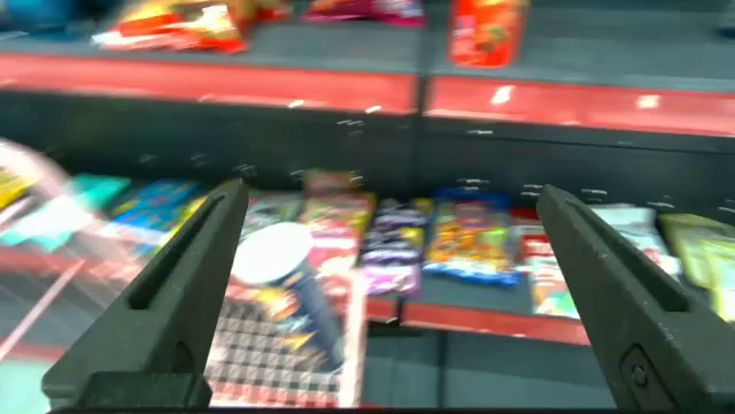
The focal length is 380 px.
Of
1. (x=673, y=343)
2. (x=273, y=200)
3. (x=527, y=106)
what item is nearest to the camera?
(x=673, y=343)

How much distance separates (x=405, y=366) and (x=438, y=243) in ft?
1.454

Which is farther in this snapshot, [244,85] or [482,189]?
[482,189]

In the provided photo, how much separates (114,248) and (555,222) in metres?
0.586

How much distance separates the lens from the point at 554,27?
46.6 cm

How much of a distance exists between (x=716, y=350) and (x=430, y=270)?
2.053ft

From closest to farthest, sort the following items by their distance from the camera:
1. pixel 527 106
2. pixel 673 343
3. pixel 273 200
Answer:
1. pixel 673 343
2. pixel 527 106
3. pixel 273 200

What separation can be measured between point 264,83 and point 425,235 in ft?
1.485

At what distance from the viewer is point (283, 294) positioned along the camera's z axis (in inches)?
14.12

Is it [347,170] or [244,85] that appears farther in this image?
[347,170]

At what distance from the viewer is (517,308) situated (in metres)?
0.644

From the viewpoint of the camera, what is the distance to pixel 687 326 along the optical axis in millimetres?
76

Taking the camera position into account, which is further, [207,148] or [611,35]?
[207,148]

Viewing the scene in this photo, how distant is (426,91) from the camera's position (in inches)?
15.74

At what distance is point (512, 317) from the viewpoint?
2.122 ft

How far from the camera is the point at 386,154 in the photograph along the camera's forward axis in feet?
2.720

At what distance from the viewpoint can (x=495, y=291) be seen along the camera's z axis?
2.178 feet

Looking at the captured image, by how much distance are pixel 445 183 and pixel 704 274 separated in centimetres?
51.3

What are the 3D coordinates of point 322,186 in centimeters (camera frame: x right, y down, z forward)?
(-11.0, -6.0, 87.3)

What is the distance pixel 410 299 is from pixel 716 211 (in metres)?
0.720

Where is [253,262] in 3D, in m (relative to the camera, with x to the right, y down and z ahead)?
(-0.109, 0.047, 0.348)

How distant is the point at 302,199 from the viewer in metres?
0.833

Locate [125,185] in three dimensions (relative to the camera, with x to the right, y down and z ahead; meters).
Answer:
(-0.574, -0.064, 0.869)
